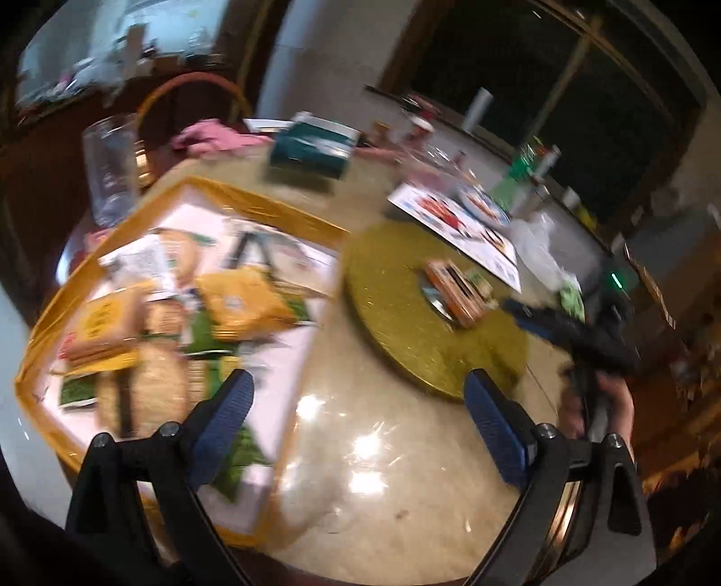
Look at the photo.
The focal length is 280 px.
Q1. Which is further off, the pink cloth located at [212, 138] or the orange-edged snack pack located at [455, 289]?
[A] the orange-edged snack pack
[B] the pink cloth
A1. B

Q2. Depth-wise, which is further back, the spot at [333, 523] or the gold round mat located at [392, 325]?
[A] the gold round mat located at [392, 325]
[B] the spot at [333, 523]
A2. A

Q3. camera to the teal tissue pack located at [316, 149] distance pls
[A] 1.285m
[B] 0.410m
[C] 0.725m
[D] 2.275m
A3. B

